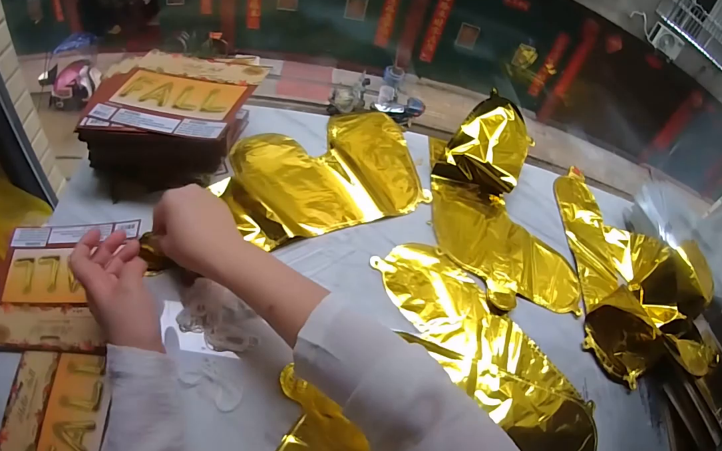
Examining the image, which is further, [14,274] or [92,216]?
[92,216]

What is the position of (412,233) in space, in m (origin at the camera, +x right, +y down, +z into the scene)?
(0.069, 0.010, 0.545)

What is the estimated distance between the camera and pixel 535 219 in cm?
62.1

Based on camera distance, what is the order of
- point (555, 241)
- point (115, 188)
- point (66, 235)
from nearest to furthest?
1. point (66, 235)
2. point (115, 188)
3. point (555, 241)

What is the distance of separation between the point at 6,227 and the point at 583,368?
114.2 centimetres

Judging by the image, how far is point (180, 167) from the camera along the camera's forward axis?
512mm

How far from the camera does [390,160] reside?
609 mm

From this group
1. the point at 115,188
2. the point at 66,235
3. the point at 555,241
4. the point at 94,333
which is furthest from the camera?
the point at 555,241

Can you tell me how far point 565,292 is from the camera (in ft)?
1.790

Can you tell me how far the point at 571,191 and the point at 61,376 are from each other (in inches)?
32.60

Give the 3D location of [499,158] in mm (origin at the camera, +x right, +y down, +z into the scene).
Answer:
(215, -109, 608)

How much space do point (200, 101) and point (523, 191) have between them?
0.512 m

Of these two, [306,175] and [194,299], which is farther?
[306,175]

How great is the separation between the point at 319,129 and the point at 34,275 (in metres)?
0.456

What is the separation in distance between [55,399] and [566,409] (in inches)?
23.78

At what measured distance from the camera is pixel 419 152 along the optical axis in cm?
64.8

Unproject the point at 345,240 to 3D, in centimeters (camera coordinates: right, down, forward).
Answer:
(-1.9, 1.9, 51.2)

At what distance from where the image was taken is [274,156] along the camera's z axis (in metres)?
0.572

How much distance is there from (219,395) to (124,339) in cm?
12.7

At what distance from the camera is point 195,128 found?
0.433 metres

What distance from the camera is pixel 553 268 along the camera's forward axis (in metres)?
0.566

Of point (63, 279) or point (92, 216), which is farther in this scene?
point (92, 216)

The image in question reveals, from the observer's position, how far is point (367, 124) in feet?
2.153
